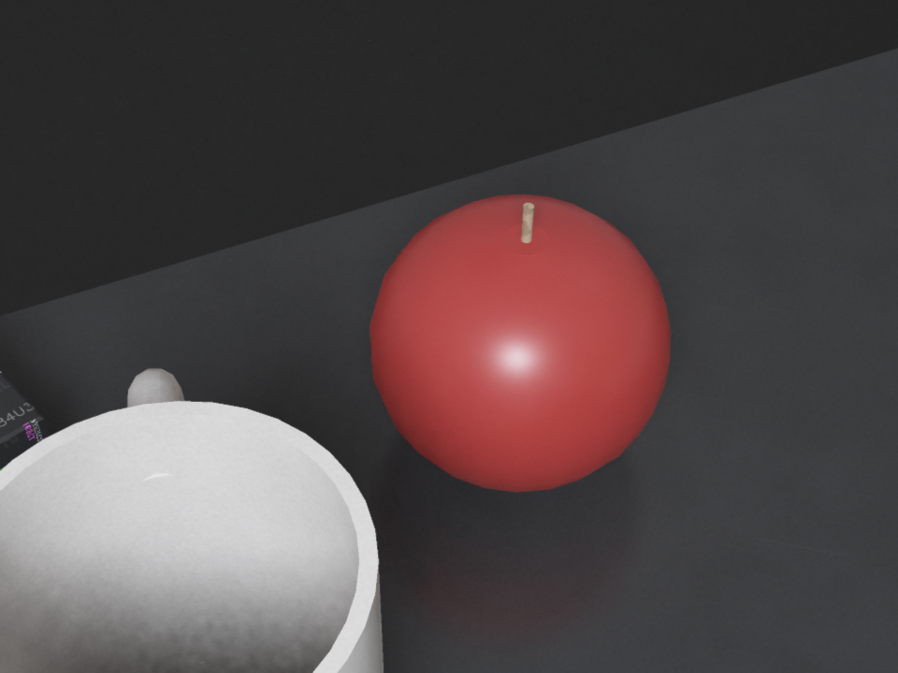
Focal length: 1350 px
Input: If you stretched a string from the spot at [771, 28] straight to the mug at [185, 547], how long would it be? In centimeters, please.
Output: 167.5 centimetres.
Input: Quick check: how far is the spot at [78, 479] from the spot at [60, 665]? In centimeters, please.
Output: 4.6 centimetres.
Input: Tell me by how much the spot at [771, 28] is farther from the camera than the spot at [37, 524]. In centimeters, please.
Output: 156.6 centimetres.
Input: Tell me the distance from the viewpoint to the mug at [185, 547]. In centimeters, please.
Output: 26.2 centimetres.
Input: What's the distance to the spot at [433, 503] from the camera position? In centimeters, please.
Output: 35.0 centimetres.
Input: Which is closer to the camera if you compare the spot at [60, 665] and the spot at [636, 420]?
Output: The spot at [60, 665].
Input: Tell me the distance between the camera and the spot at [561, 202]. In centimeters, please.
Output: 33.5 centimetres.
Input: the spot at [78, 479] further than 11 centimetres from cam
Output: Yes.
